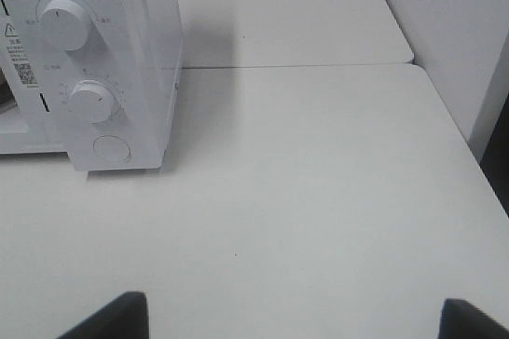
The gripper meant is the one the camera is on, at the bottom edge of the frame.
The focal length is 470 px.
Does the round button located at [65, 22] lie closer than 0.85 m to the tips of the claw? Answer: yep
